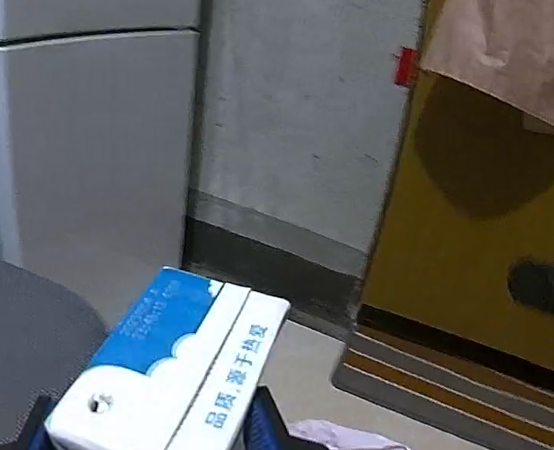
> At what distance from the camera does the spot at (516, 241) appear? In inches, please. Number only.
34.9
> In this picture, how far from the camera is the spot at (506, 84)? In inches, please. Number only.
25.6
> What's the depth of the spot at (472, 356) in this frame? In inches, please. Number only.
42.8
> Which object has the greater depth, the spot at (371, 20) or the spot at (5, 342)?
spot at (371, 20)
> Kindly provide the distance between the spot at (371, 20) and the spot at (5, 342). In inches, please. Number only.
34.7
